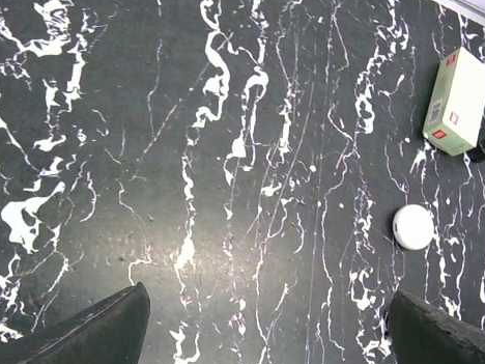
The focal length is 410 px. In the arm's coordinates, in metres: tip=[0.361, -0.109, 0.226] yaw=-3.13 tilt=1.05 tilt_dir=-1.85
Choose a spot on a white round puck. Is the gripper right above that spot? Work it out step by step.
White round puck: at (412, 226)
Going straight down, the gripper lands at: (157, 287)
Offset right in the picture ≈ 0.264 m
Offset up in the picture ≈ 0.066 m
Picture right, in the arm's axes = (cos(yaw), sin(yaw)) = (cos(-3.13), sin(-3.13)) = (-1.000, -0.012)
Picture up, in the arm's axes = (-sin(yaw), cos(yaw)) = (0.012, -1.000)
Move = offset right × picture right + offset up × picture up = 0.264 × (-1.000, -0.012) + 0.066 × (0.012, -1.000) = (-0.263, -0.069) m
Goal = tip + move = (0.361, -0.109) + (-0.263, -0.069) = (0.098, -0.178) m
Distance to move = √((-0.263)² + (-0.069)²) = 0.272 m
Lined up (within 0.02 m)? 0.272 ≥ 0.02, so no
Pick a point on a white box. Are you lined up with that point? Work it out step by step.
White box: at (457, 101)
Going straight down, the gripper lands at: (157, 287)
Offset right in the picture ≈ 0.314 m
Offset up in the picture ≈ 0.209 m
Picture right, in the arm's axes = (cos(yaw), sin(yaw)) = (cos(-3.13), sin(-3.13)) = (-1.000, -0.012)
Picture up, in the arm's axes = (-sin(yaw), cos(yaw)) = (0.012, -1.000)
Move = offset right × picture right + offset up × picture up = 0.314 × (-1.000, -0.012) + 0.209 × (0.012, -1.000) = (-0.311, -0.213) m
Goal = tip + move = (0.361, -0.109) + (-0.311, -0.213) = (0.050, -0.322) m
Distance to move = √((-0.311)² + (-0.213)²) = 0.377 m
Lined up (within 0.02 m)? 0.377 ≥ 0.02, so no
